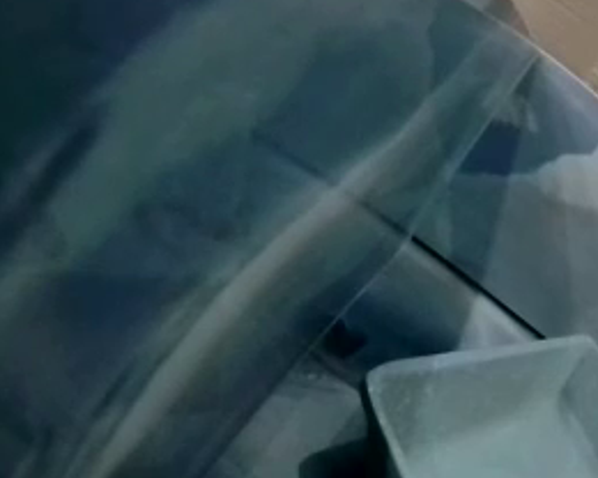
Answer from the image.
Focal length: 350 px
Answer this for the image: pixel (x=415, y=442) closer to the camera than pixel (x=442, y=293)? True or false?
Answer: true
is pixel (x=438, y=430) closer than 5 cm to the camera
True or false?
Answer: false
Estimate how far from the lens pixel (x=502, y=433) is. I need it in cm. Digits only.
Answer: 12.1
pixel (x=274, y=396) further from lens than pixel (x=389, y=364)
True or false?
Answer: true
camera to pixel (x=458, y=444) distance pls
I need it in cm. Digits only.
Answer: 11.2
